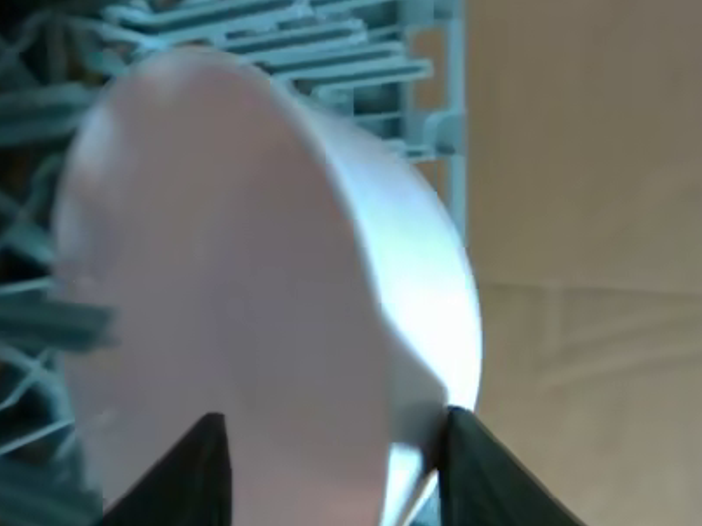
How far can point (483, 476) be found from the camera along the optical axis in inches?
2.80

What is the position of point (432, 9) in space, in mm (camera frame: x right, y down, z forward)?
(58, -181, 403)

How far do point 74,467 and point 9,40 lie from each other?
0.16 m

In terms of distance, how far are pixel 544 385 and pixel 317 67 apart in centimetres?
40.3

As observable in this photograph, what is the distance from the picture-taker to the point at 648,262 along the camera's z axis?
53.0cm

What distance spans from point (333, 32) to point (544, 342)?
411mm

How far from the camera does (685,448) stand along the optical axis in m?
0.53

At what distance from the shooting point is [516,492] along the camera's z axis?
67 mm

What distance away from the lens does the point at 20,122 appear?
0.15 metres

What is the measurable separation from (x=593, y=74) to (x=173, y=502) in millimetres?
566

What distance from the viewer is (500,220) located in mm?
578

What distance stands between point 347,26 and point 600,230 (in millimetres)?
376

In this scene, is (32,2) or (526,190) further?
(526,190)

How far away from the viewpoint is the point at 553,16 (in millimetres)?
540

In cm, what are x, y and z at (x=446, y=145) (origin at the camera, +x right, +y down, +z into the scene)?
(6.9, -8.5, 41.1)

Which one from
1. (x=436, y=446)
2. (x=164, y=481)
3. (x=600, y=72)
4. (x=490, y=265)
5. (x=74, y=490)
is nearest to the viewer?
(x=164, y=481)

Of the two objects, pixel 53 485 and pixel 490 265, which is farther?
pixel 490 265

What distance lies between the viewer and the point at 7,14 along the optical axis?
0.19 metres

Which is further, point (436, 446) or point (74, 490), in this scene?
point (74, 490)

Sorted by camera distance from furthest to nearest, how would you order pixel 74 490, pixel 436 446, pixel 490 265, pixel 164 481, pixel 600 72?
pixel 490 265, pixel 600 72, pixel 74 490, pixel 436 446, pixel 164 481

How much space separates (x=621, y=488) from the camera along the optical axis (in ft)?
1.83

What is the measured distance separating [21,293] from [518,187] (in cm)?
47.7

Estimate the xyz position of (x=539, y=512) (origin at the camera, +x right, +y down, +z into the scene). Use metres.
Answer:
(0.020, 0.027, 0.063)
